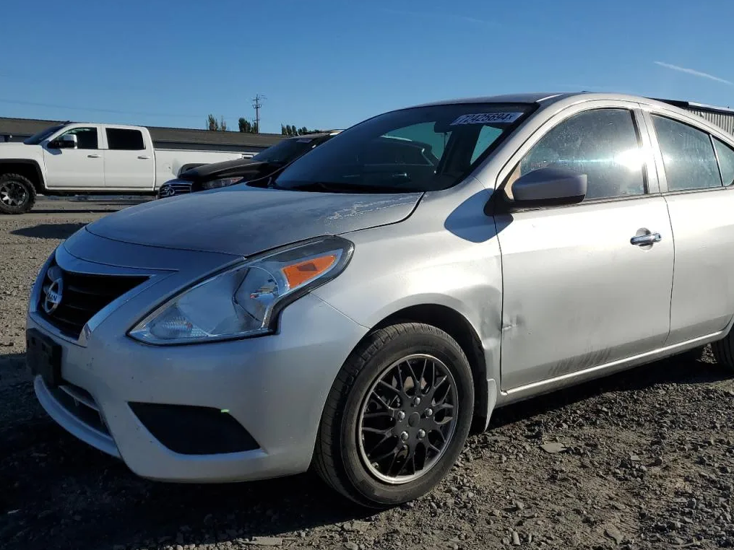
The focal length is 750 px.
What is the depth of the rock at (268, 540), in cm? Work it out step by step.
Edges: (250, 541), (283, 541)
True size ≈ 11.9 cm
Size in pixels = 283 - 250 = 33 px
Distance = focal length × true size / size in pixels = 750 × 11.9 / 33 = 270.5 cm
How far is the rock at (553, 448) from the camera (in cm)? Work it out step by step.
Edges: (540, 447), (566, 447)
True size ≈ 12.7 cm
Size in pixels = 566 - 540 = 26 px
Distance = focal length × true size / size in pixels = 750 × 12.7 / 26 = 366.3 cm
